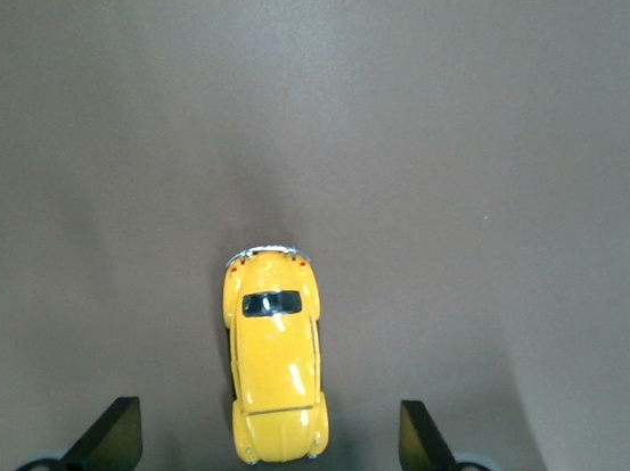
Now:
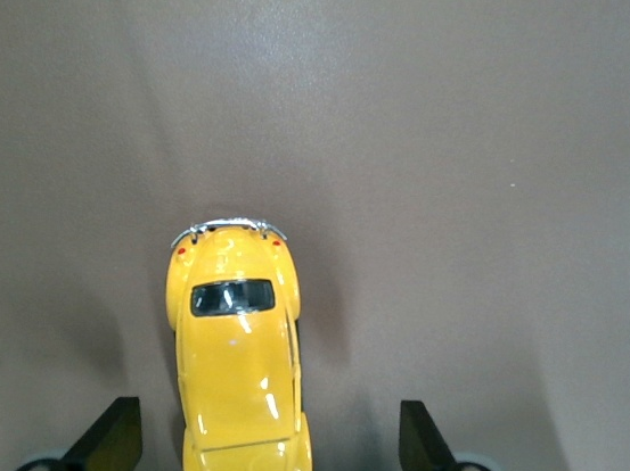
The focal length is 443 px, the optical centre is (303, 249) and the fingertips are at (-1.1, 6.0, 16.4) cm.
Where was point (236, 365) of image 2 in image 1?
[273, 353]
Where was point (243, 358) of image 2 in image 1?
[278, 348]
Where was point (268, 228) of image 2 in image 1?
[296, 252]
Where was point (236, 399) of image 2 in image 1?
[273, 378]
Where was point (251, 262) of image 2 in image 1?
[284, 278]
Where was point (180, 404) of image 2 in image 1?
[232, 382]
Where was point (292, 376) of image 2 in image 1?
[313, 361]
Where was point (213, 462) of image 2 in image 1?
[256, 423]
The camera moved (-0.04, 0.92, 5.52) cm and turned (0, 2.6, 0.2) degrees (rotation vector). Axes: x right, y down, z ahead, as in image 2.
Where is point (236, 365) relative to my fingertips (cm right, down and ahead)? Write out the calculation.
In image 1: (273, 353)
Lens distortion: small
With the camera's turn undone = (273, 353) rotated by (0, -2.6, -0.2) degrees = (253, 354)
Disparity in x = 253 - 236 = 17 px
Pixels from centre = 253 - 303 = -50 px
Depth = (focal length * move right - pixels from centre * move ahead) / disparity = (443 * (-0.04) - (-50) * 5.52) / 17 = (-17.72 - (-276)) / 17 = 258.28 / 17 = 15.2 cm
Right of the camera = (x - centre x) * depth / focal length = (236 - 303) * 15.2 / 443 = -2.3 cm
Down from the camera = (y - centre y) * depth / focal length = (365 - 249) * 15.2 / 443 = 4.0 cm
From the fingertips = (right, down, depth) - fingertips = (-2.3, 4.0, 15.2) - (-1.1, 6.0, 16.4) = (-1.2, -2.0, -1.2) cm
If I closed now, would that point be between the fingertips? no
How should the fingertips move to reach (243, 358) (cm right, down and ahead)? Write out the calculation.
In image 1: (278, 348)
Lens distortion: small
With the camera's turn undone = (278, 348) rotated by (0, -2.6, -0.2) degrees = (258, 348)
Disparity in x = 258 - 243 = 15 px
Pixels from centre = 258 - 303 = -45 px
Depth = (focal length * move right - pixels from centre * move ahead) / disparity = (443 * (-0.04) - (-45) * 5.52) / 15 = (-17.72 - (-248.4)) / 15 = 230.68 / 15 = 15.4 cm
Right of the camera = (x - centre x) * depth / focal length = (243 - 303) * 15.4 / 443 = -2.1 cm
Down from the camera = (y - centre y) * depth / focal length = (358 - 249) * 15.4 / 443 = 3.8 cm
From the fingertips = (right, down, depth) - fingertips = (-2.1, 3.8, 15.4) - (-1.1, 6.0, 16.4) = (-1.0, -2.2, -1.0) cm
If I closed now, would that point be between the fingertips? no
